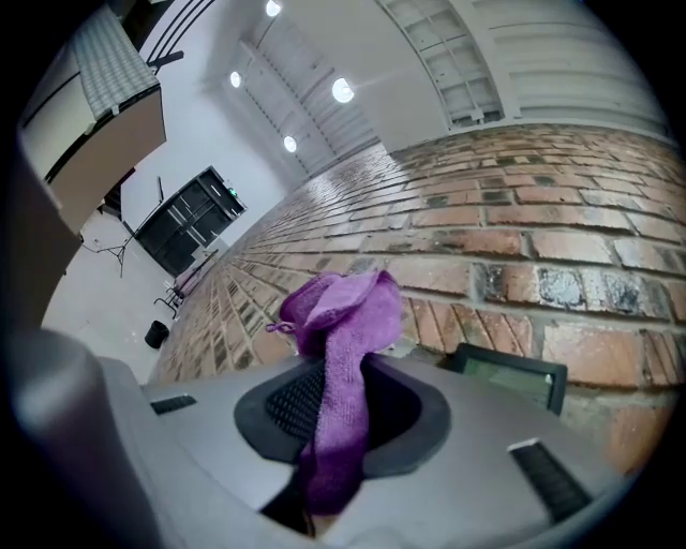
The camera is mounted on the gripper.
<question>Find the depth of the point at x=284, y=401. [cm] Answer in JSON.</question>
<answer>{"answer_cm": 6.0}</answer>
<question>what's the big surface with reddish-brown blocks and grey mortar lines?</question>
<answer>a brick wall</answer>
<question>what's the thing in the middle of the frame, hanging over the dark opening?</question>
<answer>a purple cloth</answer>
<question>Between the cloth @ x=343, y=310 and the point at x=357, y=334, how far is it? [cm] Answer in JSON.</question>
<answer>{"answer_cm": 1.7}</answer>
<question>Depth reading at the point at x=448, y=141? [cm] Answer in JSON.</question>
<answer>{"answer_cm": 53.6}</answer>
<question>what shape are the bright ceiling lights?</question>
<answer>round</answer>
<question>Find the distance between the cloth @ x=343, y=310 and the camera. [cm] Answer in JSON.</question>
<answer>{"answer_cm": 9.3}</answer>
